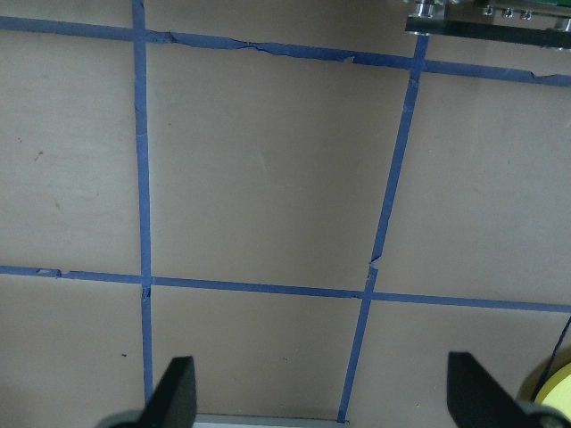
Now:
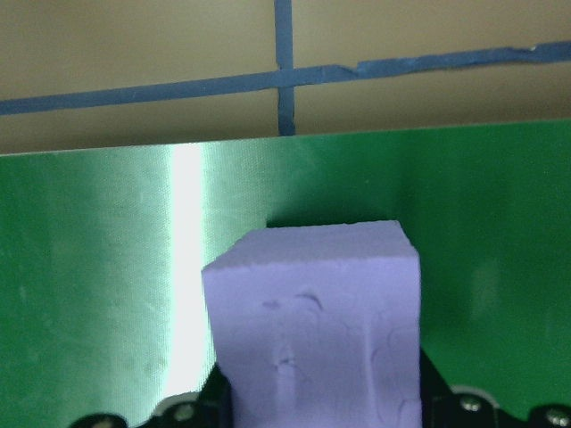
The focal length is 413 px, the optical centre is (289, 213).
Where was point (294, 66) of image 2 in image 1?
out of view
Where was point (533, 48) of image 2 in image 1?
out of view
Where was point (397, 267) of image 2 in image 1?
out of view
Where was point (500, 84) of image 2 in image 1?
out of view
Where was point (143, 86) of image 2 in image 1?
out of view
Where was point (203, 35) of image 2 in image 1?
out of view
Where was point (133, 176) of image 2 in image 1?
out of view
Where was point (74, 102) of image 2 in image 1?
out of view
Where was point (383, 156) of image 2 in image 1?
out of view
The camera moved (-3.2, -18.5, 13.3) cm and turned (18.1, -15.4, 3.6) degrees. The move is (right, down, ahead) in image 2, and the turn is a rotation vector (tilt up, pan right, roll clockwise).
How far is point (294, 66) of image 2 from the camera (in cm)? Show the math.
Same point in image 1: out of view, so can't triangulate
Estimated depth ≈ 24.2 cm
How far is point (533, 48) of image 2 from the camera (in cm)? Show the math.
Same point in image 1: out of view, so can't triangulate
Estimated depth ≈ 21.5 cm
